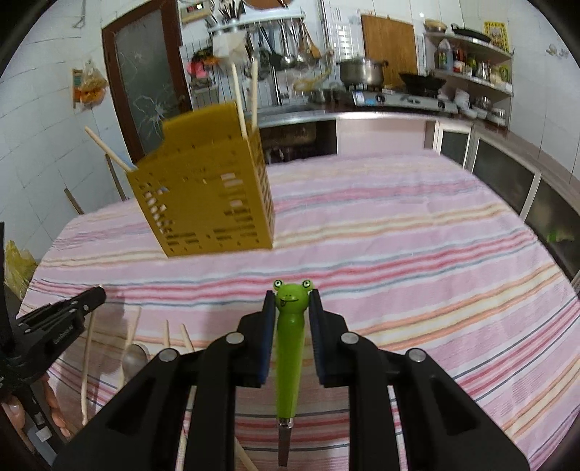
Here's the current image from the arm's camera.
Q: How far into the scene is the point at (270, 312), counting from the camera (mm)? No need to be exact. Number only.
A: 95
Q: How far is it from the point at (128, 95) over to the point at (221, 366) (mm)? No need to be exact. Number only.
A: 1852
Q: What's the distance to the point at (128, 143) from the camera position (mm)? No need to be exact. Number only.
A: 1275
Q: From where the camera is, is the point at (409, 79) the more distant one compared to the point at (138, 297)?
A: Yes
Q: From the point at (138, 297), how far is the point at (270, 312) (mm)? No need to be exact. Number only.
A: 214
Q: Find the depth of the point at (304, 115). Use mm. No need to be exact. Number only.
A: 868
